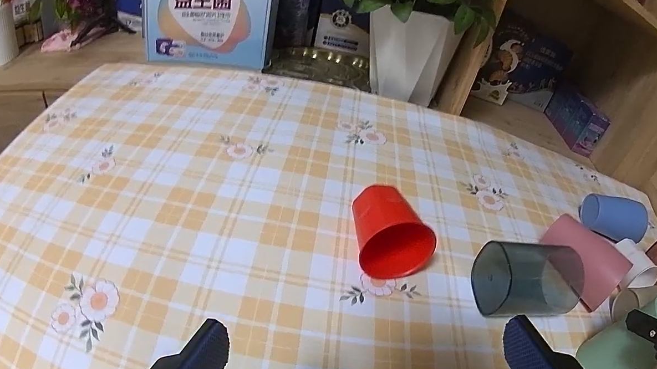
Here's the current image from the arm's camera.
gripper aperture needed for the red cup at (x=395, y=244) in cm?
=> 6.0 cm
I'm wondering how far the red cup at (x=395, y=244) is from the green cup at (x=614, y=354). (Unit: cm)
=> 23.9 cm
